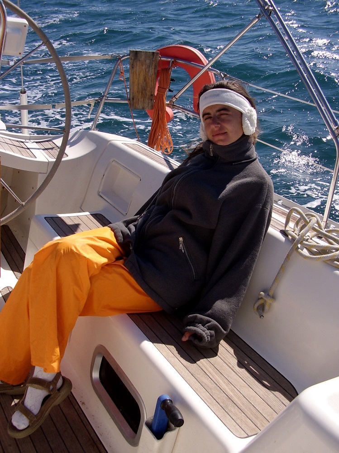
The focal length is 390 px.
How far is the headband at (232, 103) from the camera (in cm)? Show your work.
Endpoints: (199, 114), (256, 114)
Physical size ~ 21.1 cm
Apparent size = 256 - 199 = 57 px
Depth = focal length * physical size / apparent size = 390 * 21.1 / 57 = 144.4 cm
